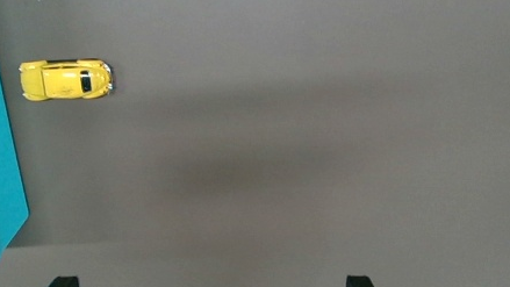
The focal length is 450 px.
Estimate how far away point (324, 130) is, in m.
0.57
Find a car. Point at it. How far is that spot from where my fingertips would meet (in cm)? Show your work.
Where the fingertips would meet: pixel (214, 284), depth: about 16.4 cm
Car: pixel (66, 79), depth: about 52.7 cm
Ahead = object depth - fingertip depth = 52.7 - 16.4 = 36.3 cm
Right of the fingertips: about -19.6 cm
Down from the fingertips: about -10.3 cm
Distance = sqrt(ahead^2 + right^2 + down^2) = sqrt(36.3^2 + (-19.6)^2 + (-10.3)^2) = 42.5 cm
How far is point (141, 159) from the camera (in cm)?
58.0
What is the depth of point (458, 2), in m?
0.52
